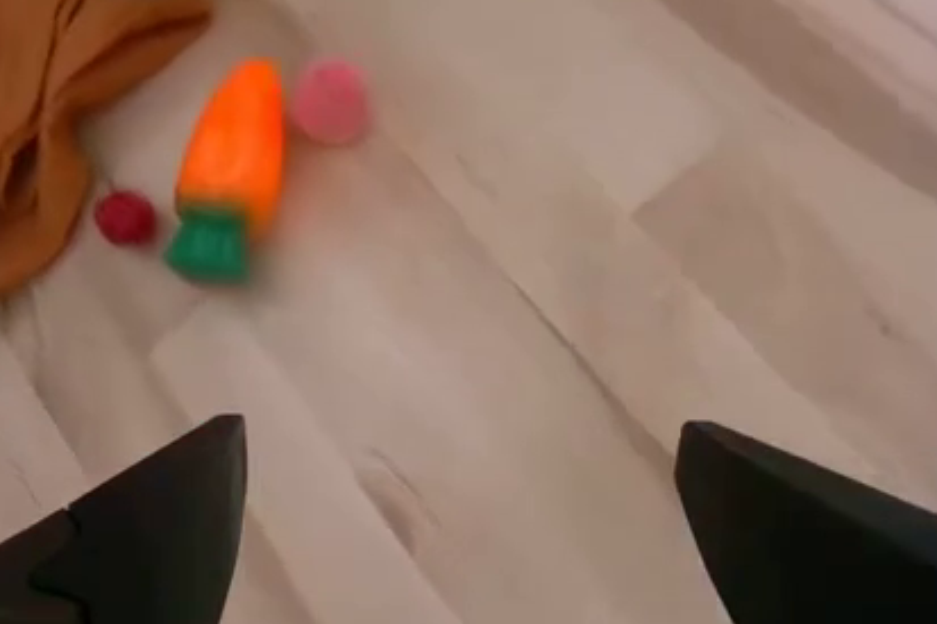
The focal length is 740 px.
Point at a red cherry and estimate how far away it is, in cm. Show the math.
Position in the image: (125, 216)
Endpoints: (96, 217), (155, 217)
Size in pixels = 155 - 96 = 59 px
True size ≈ 2.3 cm
Depth = focal length · true size / size in pixels = 740 · 2.3 / 59 = 28.8 cm
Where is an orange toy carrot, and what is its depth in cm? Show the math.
Position in the image: (232, 175)
Endpoints: (206, 280), (261, 60)
Size in pixels = √((261 - 206)² + (280 - 60)²) = 227 px
True size ≈ 9.0 cm
Depth = focal length · true size / size in pixels = 740 · 9.0 / 227 = 29.3 cm
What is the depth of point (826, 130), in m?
0.258
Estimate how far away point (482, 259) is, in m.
0.278
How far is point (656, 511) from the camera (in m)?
0.249
